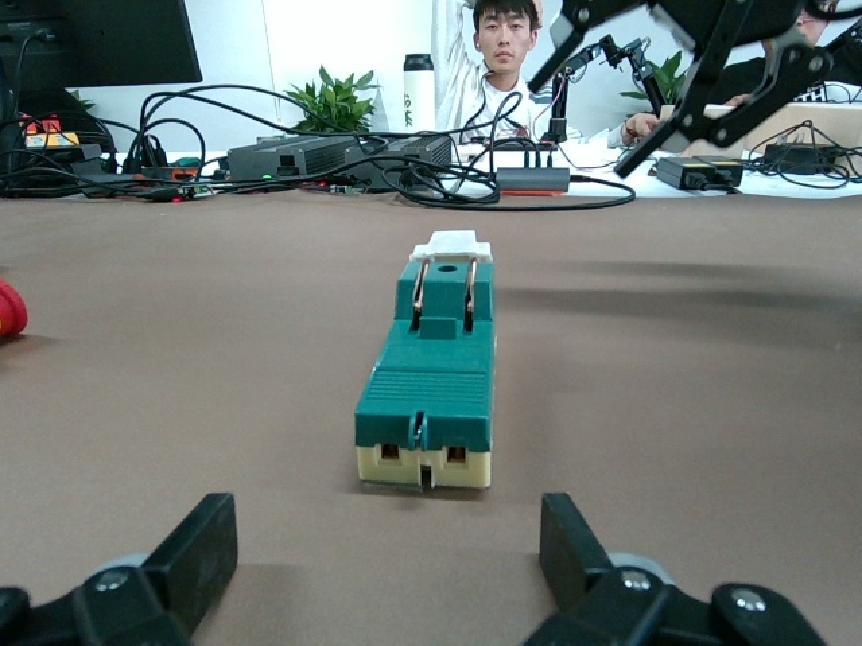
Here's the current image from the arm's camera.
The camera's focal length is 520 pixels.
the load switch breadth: 0.043 metres
